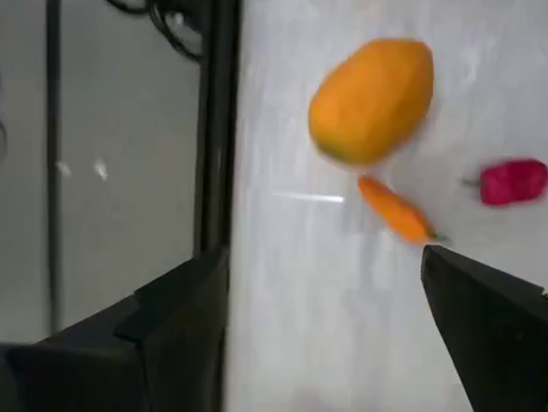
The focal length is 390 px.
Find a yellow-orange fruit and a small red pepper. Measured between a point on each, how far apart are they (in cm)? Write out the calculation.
Yellow-orange fruit: pixel (370, 101), depth ≈ 18.0 cm
Small red pepper: pixel (513, 182), depth ≈ 19.0 cm
Difference across the image ≈ 8.2 cm
Depth difference = 19.0 - 18.0 = 1.0 cm
Distance = √(difference across the image² + depth difference²) = √(8.2² + 1.0²) = 8.3 cm
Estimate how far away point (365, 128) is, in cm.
18.5
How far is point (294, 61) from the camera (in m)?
0.243
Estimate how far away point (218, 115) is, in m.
0.247
